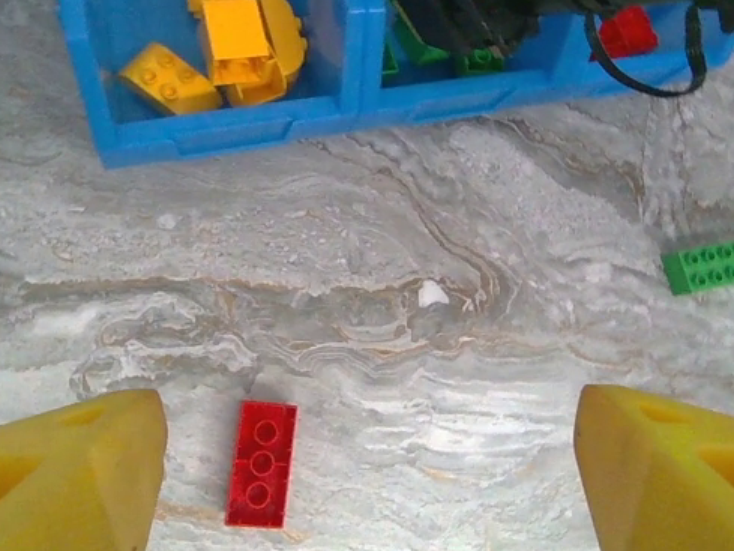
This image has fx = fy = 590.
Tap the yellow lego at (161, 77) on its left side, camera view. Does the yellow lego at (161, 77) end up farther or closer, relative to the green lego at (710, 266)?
Closer.
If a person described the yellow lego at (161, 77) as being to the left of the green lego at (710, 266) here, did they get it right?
Yes.
